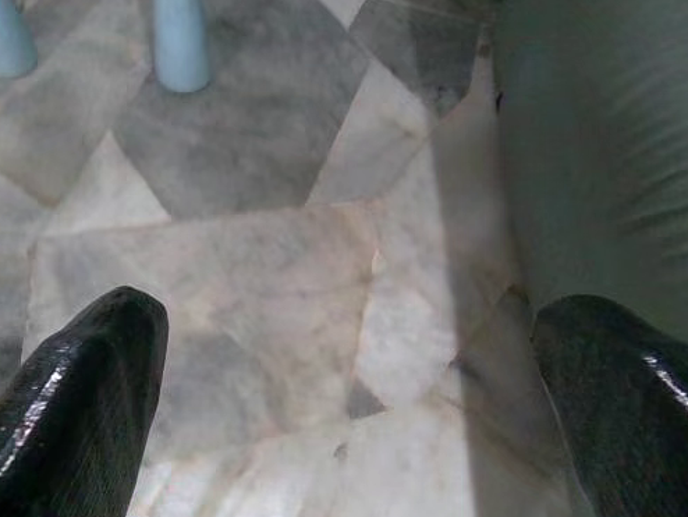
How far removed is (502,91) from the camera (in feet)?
3.04

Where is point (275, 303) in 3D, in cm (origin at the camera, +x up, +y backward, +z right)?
(-6.3, -79.0, -9.6)

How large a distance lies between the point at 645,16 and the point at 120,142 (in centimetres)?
67.5

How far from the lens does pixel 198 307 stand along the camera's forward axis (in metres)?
0.76

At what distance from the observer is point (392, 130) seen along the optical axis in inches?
37.62

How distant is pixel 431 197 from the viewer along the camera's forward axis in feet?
3.03

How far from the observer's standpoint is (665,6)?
21.30 inches

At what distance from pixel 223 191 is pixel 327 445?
1.286ft

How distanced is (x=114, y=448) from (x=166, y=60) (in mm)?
867

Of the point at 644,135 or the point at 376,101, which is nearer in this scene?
the point at 644,135

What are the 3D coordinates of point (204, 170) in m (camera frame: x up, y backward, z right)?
(0.130, -0.849, -0.210)

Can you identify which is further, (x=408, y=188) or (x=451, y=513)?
(x=408, y=188)

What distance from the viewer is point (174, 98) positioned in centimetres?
88.7

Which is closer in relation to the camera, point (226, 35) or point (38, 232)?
point (38, 232)

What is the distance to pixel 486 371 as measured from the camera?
2.713 ft

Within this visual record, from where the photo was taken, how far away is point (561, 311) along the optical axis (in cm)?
9.6

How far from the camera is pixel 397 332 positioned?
817mm

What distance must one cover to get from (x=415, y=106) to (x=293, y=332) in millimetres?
455

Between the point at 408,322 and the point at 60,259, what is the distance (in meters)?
0.49

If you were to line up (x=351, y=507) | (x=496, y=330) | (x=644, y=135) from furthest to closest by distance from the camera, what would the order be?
(x=496, y=330), (x=351, y=507), (x=644, y=135)

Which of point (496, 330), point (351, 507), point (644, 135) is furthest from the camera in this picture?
point (496, 330)

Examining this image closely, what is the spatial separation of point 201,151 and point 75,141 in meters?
0.18

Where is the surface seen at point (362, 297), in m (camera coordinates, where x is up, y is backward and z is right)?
(-0.058, -0.827, 0.027)
